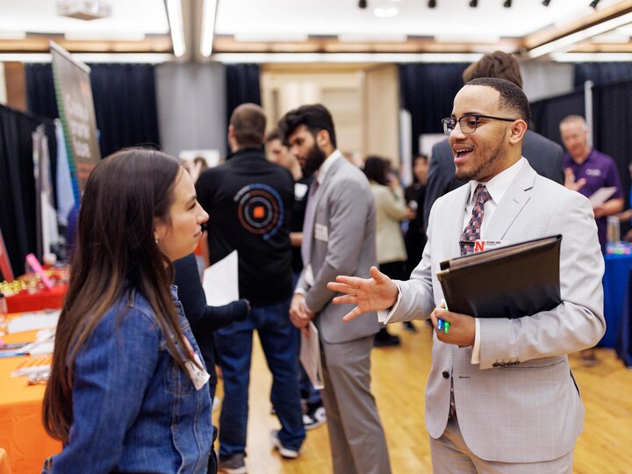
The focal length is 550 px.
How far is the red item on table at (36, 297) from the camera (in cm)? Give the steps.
Endpoints: (6, 302), (64, 295)
Real span ≈ 31.2 cm
Apparent span = sqrt((64 - 6)^2 + (302 - 295)^2) = 58 px
Distance = focal length * real span / apparent span = 550 * 31.2 / 58 = 295.9 cm
